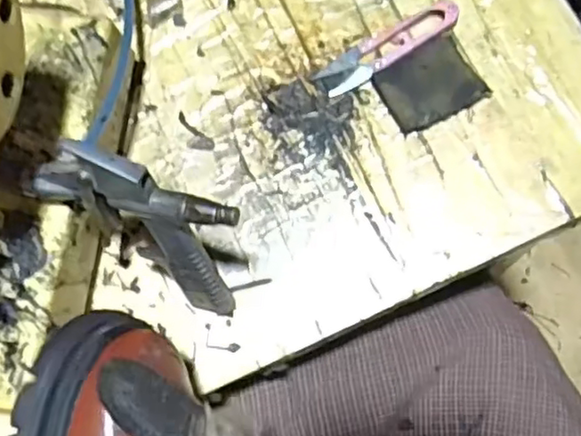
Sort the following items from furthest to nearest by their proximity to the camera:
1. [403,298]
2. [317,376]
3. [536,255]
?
[536,255], [317,376], [403,298]

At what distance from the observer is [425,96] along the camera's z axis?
15.42 inches

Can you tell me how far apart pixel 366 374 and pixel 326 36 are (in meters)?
0.22

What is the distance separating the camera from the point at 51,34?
363 millimetres

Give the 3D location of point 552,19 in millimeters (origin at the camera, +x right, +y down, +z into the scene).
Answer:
(173, -131, 405)

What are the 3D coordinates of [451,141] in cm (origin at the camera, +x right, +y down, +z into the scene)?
(10.1, -4.8, 39.0)

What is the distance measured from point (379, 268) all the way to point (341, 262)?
0.076ft

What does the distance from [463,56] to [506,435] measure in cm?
23.9

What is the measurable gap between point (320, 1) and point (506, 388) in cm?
27.9

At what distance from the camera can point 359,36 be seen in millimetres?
413

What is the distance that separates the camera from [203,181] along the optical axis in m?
0.40

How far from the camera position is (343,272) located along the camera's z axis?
1.233 ft

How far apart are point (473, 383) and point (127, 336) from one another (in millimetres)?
218

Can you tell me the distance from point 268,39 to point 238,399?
0.24 metres

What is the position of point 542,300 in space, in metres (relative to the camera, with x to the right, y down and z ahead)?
(0.348, 0.114, 0.855)

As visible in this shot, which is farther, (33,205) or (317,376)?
(317,376)

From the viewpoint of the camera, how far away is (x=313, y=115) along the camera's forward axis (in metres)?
0.40

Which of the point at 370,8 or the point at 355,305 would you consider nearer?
the point at 355,305

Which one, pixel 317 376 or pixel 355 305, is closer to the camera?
pixel 355 305

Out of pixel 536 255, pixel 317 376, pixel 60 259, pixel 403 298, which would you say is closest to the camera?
pixel 60 259

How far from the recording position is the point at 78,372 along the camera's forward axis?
0.928ft

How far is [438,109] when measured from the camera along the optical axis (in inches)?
15.33

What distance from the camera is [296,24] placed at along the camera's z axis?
41.8 cm
